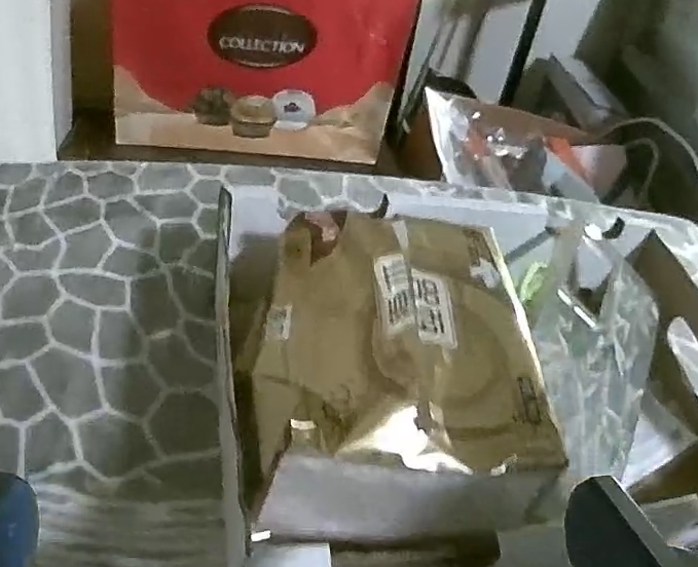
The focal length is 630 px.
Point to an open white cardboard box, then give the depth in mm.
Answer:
[414, 558], 186 mm

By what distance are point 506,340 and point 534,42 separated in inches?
42.61

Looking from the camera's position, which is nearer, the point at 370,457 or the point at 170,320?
the point at 370,457

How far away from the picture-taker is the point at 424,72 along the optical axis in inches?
44.67

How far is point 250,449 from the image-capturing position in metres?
0.20

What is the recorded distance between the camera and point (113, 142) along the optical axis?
0.71 m

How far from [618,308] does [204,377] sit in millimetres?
209

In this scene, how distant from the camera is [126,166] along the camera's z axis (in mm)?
384

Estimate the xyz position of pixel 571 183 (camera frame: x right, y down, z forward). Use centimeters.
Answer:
(27.5, -12.4, 74.5)

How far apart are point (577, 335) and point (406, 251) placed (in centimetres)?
10.3

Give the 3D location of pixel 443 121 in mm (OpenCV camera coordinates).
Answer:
(122, -206, 784)

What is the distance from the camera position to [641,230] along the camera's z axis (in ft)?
1.12

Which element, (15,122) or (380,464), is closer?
(380,464)

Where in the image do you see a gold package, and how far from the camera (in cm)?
[399, 347], 19.7 cm

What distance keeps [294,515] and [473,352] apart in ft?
0.26

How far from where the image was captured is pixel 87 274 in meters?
0.31

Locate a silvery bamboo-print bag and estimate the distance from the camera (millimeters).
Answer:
(599,337), 291 millimeters

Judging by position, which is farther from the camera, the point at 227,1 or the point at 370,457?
the point at 227,1

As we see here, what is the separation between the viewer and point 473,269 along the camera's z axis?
9.68 inches

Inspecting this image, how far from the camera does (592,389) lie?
27.4 cm
